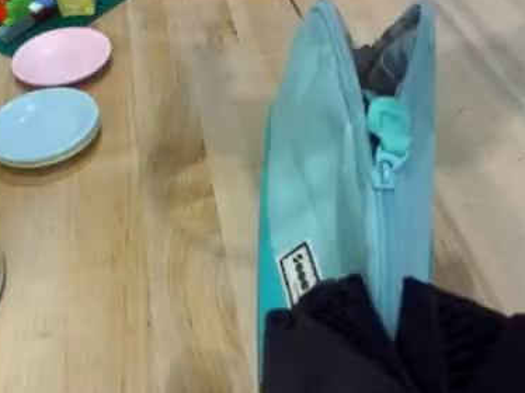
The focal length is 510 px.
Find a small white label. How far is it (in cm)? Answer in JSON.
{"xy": [298, 271], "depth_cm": 21.2}
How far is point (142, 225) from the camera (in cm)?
31.3
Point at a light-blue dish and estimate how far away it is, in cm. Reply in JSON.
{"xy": [42, 124], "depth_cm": 36.1}
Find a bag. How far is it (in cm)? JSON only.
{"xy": [348, 167], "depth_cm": 20.1}
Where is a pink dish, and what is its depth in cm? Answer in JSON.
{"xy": [65, 55], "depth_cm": 41.9}
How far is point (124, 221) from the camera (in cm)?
31.6
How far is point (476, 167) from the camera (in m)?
0.327
